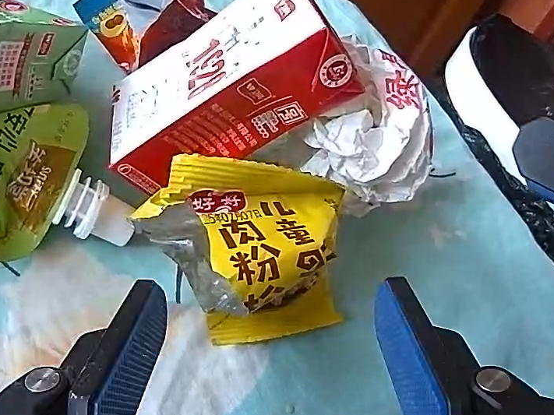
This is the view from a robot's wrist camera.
To grasp the yellow packet @ x=265, y=221, what opening width is needed? ~5.0 cm
depth of the yellow packet @ x=265, y=221 ~13.7 cm
